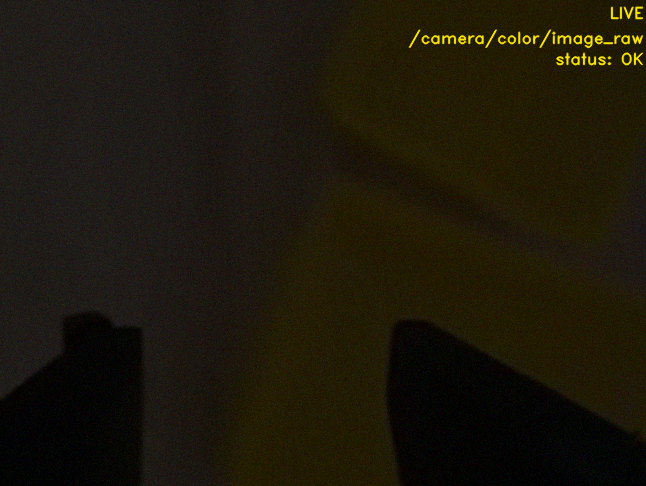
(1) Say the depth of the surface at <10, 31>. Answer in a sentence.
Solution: The depth is 0.341 m.
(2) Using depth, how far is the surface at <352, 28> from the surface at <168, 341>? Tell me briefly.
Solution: ~0.142 m
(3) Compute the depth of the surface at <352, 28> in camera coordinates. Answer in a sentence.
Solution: The surface at <352, 28> sits about 0.381 m away.
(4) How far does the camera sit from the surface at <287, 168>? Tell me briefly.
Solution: Roughly 0.391 m from the viewpoint.
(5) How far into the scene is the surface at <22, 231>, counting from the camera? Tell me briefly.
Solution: 0.345 m.
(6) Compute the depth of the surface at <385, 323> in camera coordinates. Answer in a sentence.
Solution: I'd say 0.405 m.
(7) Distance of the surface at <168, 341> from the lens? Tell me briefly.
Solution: 0.370 m or so.
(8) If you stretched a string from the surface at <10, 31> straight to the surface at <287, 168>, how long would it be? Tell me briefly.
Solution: approx 0.121 m
